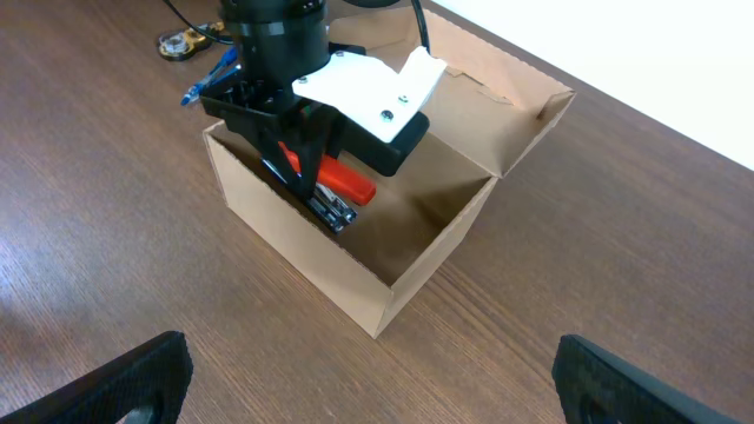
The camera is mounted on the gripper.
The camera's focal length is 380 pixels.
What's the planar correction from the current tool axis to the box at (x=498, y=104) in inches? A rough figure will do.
Right 5 inches / up 0 inches
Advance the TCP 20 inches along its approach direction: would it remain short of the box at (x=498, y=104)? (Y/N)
N
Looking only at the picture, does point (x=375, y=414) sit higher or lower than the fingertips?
Lower
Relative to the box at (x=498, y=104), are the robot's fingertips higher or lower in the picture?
Lower
